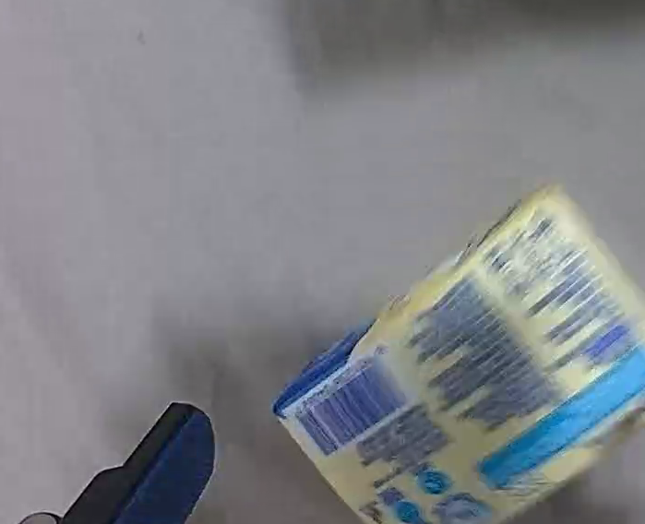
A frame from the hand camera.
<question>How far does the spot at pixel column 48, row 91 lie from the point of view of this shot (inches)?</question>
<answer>8.2</answer>
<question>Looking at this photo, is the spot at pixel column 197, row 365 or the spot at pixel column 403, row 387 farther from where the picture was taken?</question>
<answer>spot at pixel column 197, row 365</answer>
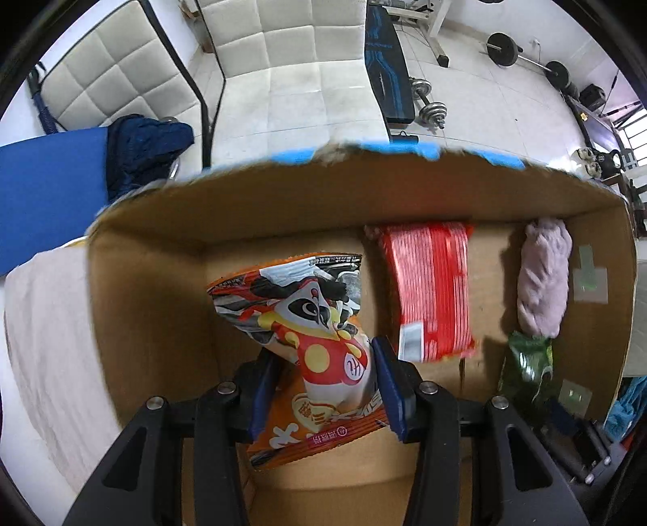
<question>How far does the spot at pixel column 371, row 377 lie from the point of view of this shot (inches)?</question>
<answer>4.1</answer>
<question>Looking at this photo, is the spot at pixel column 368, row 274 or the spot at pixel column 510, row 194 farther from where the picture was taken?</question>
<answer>spot at pixel column 368, row 274</answer>
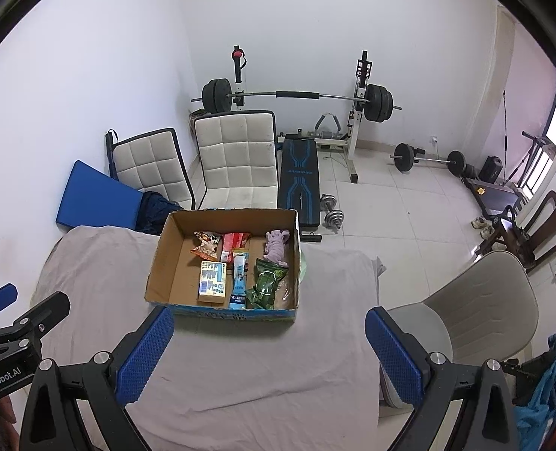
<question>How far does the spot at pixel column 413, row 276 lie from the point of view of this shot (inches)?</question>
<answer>52.2</answer>
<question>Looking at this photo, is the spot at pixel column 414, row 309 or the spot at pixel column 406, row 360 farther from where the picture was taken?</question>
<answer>spot at pixel column 414, row 309</answer>
